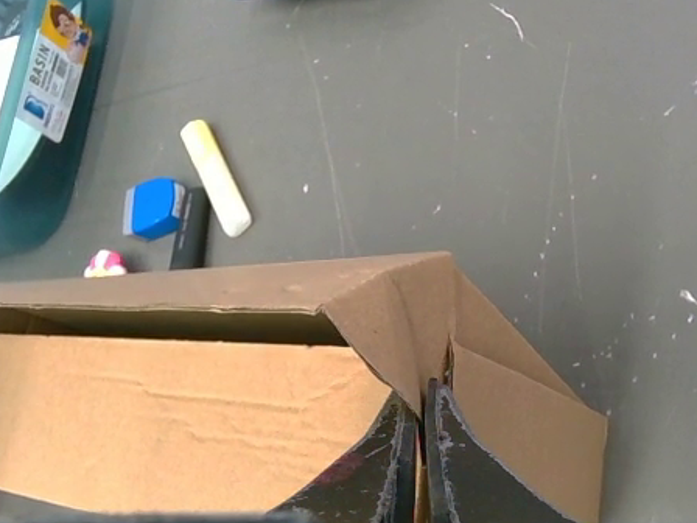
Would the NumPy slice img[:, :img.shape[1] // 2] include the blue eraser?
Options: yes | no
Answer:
yes
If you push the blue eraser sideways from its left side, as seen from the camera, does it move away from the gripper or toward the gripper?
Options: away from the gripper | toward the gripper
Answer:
toward the gripper
